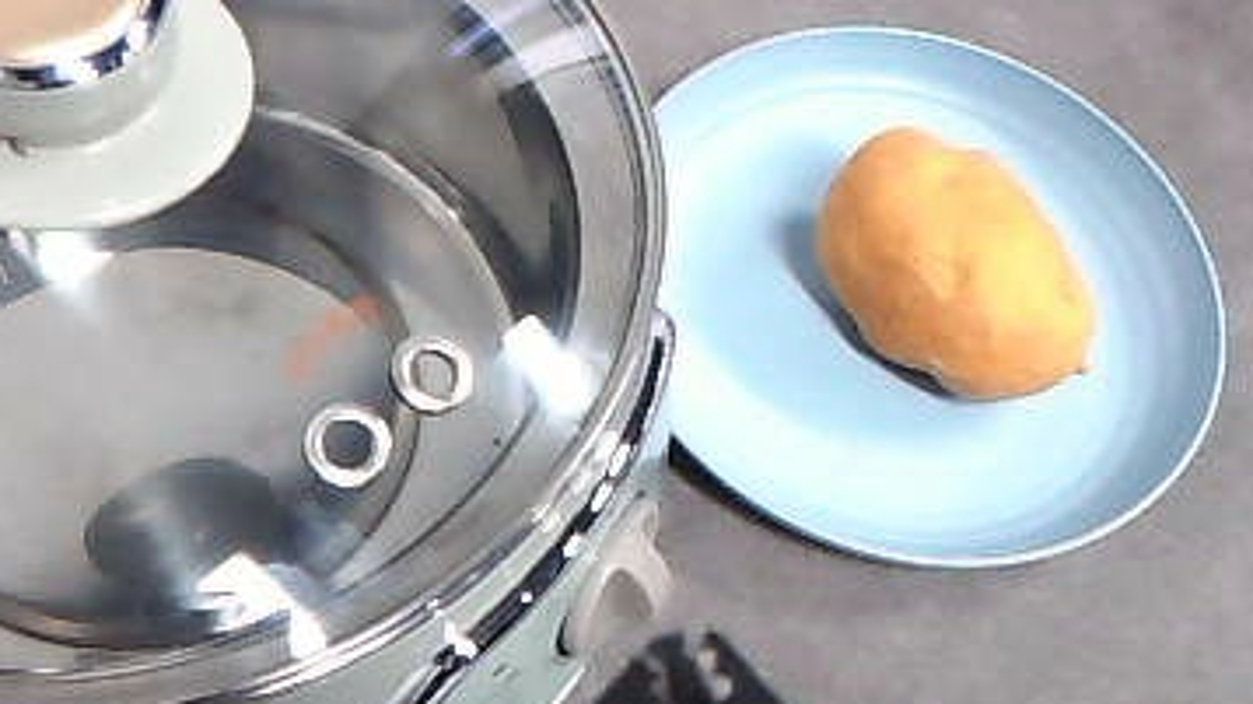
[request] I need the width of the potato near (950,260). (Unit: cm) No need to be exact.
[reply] 7
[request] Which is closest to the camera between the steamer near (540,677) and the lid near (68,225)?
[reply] lid
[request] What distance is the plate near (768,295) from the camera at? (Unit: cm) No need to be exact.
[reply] 51
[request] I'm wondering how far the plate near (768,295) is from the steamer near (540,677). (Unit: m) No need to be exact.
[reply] 0.18
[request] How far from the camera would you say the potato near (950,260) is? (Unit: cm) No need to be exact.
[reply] 47
